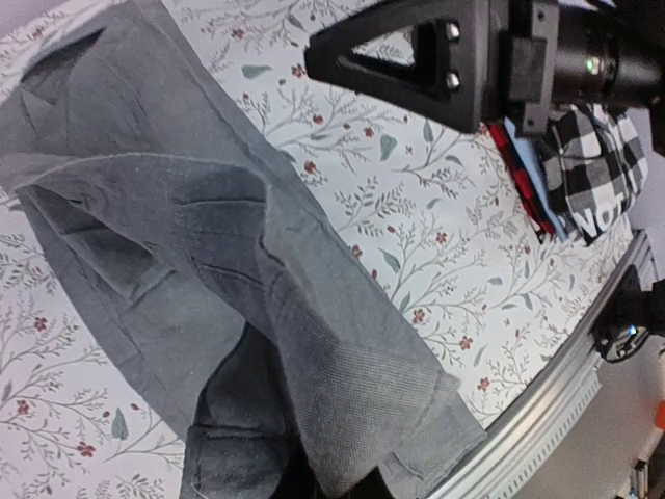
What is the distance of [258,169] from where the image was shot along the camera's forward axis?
296 millimetres

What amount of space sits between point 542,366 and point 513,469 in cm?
15.2

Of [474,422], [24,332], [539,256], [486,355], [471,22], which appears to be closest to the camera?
[471,22]

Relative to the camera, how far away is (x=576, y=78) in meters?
0.126

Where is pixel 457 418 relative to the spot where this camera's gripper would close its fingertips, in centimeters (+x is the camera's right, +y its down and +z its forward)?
(14.2, 14.1, 25.1)

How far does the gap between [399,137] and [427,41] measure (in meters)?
0.243

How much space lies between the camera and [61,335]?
0.251 meters

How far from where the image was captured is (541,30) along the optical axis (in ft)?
0.328

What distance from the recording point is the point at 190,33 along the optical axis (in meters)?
0.312

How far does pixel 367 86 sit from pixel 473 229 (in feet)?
0.977

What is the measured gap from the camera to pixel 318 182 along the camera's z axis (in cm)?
33.7

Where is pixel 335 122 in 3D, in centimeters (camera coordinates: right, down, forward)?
(0.6, -12.6, 34.9)

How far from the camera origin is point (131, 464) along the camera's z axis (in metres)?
0.255

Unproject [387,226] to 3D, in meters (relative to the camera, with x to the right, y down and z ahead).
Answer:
(0.058, -0.019, 0.354)

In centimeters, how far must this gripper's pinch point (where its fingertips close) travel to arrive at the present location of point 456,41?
14.1

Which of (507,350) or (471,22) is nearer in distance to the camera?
(471,22)

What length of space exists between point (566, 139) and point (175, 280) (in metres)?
0.447

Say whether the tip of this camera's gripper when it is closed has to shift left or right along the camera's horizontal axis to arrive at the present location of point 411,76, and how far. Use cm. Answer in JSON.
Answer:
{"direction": "right", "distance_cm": 3.5}

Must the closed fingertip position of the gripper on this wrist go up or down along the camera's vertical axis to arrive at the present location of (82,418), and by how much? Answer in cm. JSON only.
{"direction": "down", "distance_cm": 10.9}

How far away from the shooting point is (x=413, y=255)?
1.182 ft

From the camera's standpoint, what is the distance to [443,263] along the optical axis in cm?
37.1

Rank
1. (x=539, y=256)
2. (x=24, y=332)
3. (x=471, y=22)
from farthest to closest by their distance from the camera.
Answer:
1. (x=539, y=256)
2. (x=24, y=332)
3. (x=471, y=22)

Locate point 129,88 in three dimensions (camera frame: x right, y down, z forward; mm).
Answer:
(-176, -138, 258)

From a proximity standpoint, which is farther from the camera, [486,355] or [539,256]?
[539,256]

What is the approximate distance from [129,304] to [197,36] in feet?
0.908

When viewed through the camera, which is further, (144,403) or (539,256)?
(539,256)

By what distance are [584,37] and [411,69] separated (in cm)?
8.6
